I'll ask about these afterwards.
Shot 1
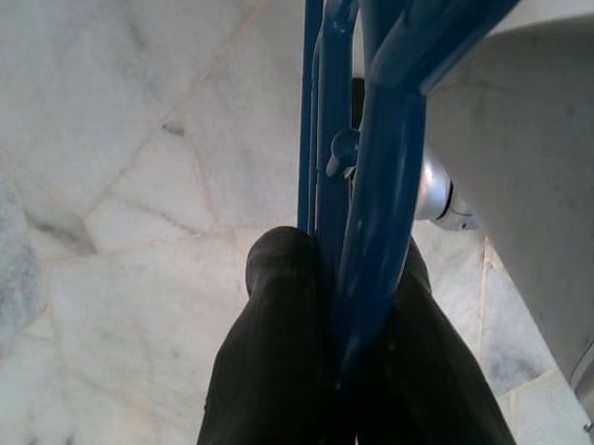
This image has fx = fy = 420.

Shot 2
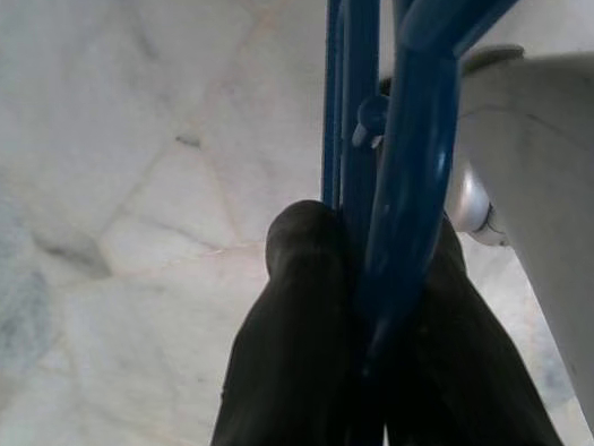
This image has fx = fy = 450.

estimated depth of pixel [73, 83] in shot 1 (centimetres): 59.6
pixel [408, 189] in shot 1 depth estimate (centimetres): 6.0
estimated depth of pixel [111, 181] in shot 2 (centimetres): 66.3
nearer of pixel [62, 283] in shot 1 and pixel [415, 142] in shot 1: pixel [415, 142] in shot 1
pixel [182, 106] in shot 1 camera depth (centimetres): 59.8
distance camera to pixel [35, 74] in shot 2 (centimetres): 62.7
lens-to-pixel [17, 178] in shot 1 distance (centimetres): 64.2
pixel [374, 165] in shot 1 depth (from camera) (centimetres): 6.1
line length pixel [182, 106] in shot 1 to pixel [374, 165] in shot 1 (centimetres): 58.6
